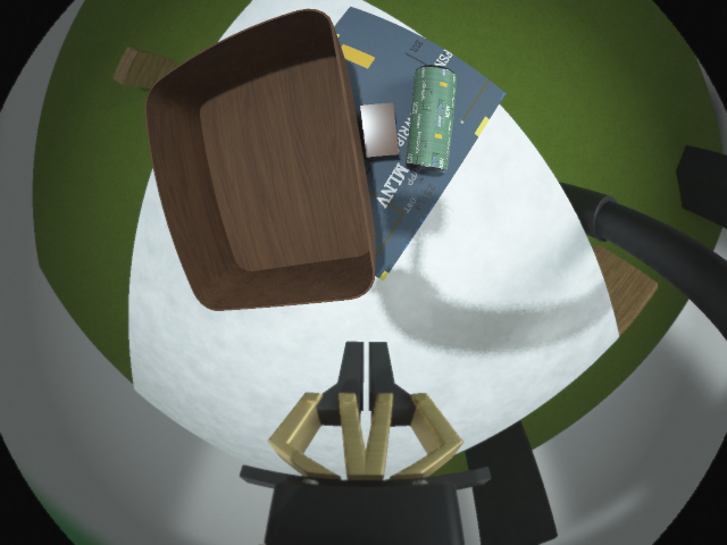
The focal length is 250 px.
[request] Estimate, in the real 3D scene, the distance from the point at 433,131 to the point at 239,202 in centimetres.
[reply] About 29.1 centimetres
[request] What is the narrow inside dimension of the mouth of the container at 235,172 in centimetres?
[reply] About 23.5 centimetres
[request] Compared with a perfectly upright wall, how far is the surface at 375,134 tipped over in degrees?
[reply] About 90°
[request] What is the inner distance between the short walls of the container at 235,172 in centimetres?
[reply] About 30.5 centimetres
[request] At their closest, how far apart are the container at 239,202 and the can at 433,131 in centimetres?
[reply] About 5.2 centimetres
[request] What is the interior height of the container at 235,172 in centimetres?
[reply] About 11.6 centimetres
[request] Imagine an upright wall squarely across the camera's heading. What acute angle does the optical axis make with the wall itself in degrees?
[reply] About 26°
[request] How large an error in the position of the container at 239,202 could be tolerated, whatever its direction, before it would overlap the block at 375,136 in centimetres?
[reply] About 0.5 centimetres
